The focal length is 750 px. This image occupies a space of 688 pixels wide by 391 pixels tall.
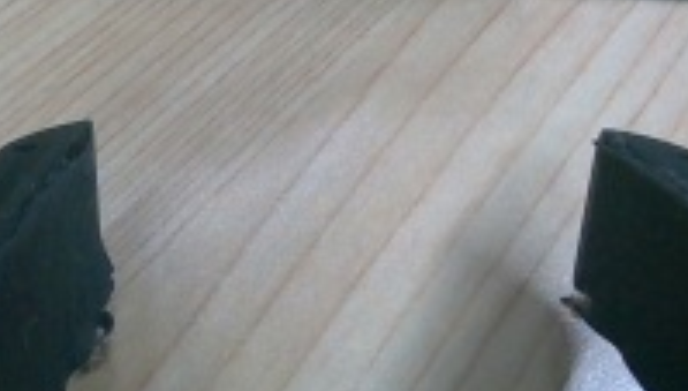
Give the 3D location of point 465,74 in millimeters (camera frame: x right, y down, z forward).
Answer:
(20, -21, 128)

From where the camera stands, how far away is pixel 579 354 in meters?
0.110

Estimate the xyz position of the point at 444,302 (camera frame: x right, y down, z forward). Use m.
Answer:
(0.014, 0.015, 0.109)

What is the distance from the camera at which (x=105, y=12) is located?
0.400 feet

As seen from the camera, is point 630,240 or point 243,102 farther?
point 243,102

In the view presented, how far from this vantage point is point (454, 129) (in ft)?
0.403

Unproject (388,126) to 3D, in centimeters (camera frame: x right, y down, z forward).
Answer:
(0.7, -1.1, 12.1)

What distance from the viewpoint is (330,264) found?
109 mm

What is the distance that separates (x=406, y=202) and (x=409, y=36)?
1.25 inches

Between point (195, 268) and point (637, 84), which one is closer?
point (195, 268)

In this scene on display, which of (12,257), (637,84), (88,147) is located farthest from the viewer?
(637,84)

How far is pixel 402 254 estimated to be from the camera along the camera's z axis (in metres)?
0.112

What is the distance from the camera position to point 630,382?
109mm

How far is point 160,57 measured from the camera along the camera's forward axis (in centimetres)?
12.0

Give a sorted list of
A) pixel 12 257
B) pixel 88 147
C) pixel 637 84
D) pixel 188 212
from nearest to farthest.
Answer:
1. pixel 12 257
2. pixel 88 147
3. pixel 188 212
4. pixel 637 84

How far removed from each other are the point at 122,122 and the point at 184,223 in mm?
20

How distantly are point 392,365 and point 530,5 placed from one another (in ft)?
0.235

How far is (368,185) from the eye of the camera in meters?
0.116

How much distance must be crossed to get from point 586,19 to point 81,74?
0.292ft

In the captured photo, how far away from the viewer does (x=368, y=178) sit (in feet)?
0.381

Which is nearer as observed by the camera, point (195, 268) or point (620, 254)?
point (620, 254)

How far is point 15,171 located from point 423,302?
0.193ft
